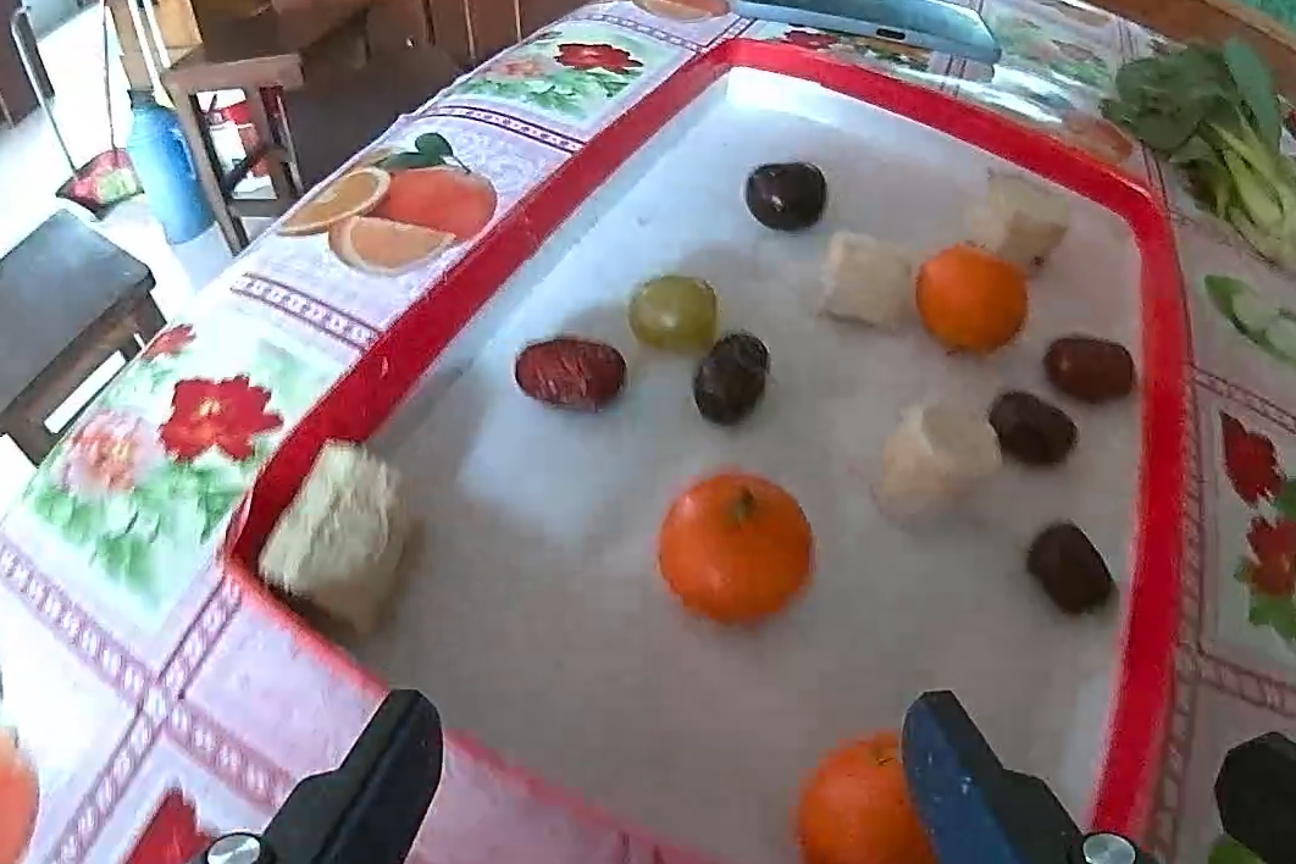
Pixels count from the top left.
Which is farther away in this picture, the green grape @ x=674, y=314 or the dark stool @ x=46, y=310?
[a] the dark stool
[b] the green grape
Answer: [a] the dark stool
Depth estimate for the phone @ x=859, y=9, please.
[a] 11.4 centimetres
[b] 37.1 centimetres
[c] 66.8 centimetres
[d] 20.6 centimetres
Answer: [b] 37.1 centimetres
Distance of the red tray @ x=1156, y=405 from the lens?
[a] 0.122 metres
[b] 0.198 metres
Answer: [b] 0.198 metres
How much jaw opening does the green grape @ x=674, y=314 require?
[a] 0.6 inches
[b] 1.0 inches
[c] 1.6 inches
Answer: [b] 1.0 inches
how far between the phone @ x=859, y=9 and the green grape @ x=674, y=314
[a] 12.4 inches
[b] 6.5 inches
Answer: [a] 12.4 inches
